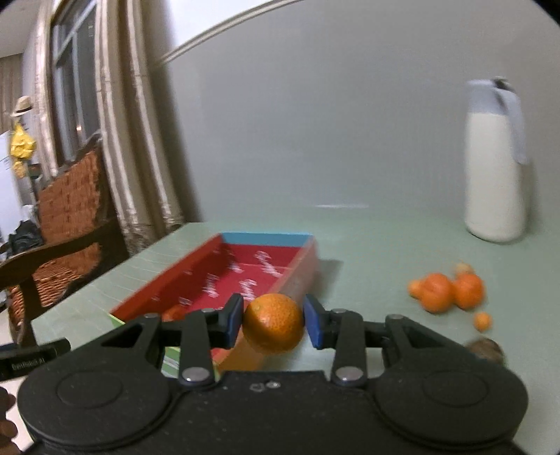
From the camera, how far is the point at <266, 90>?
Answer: 55.8 cm
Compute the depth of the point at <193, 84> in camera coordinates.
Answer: 64.4 cm
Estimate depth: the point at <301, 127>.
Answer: 55.9 cm
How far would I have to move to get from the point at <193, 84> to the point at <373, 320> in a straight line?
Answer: 74.6 cm
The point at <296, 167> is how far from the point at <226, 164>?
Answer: 21.1 cm
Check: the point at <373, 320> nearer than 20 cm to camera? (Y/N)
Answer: N
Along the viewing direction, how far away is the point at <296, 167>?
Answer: 60.5 cm
